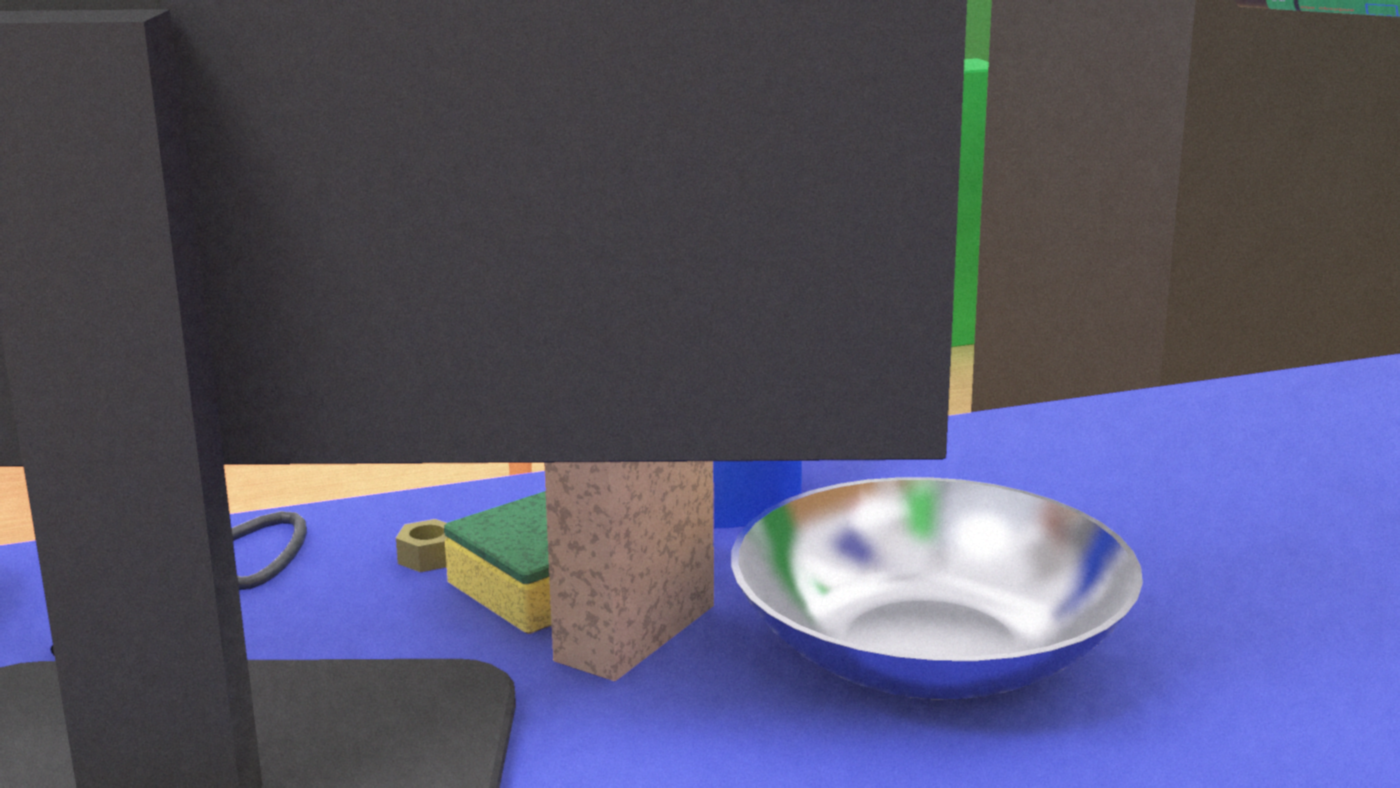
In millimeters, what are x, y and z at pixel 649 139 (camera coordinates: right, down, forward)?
(-15, -78, 516)

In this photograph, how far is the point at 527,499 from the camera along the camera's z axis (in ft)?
2.542

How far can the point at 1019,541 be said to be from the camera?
74.2 cm

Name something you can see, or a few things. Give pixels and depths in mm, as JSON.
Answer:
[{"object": "nut", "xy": [422, 546], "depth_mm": 769}, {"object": "bowl", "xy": [935, 583], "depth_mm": 744}]

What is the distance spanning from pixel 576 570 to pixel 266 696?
0.129 m

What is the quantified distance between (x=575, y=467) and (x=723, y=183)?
0.567 feet

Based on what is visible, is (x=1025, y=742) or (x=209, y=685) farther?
(x=1025, y=742)

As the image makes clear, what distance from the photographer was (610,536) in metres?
0.656

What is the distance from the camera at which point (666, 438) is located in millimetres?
551

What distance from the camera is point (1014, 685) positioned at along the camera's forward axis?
0.636 m

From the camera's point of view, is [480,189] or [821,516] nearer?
[480,189]

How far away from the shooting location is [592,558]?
66.5cm

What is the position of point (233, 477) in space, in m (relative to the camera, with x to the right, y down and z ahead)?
(-0.729, 0.131, 2.639)

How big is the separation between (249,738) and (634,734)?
145mm

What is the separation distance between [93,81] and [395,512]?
0.382m

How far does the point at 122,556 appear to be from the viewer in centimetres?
53.8

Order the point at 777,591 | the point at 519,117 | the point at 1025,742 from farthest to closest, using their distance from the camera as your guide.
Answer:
the point at 777,591, the point at 1025,742, the point at 519,117

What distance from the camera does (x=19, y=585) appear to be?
0.765 m
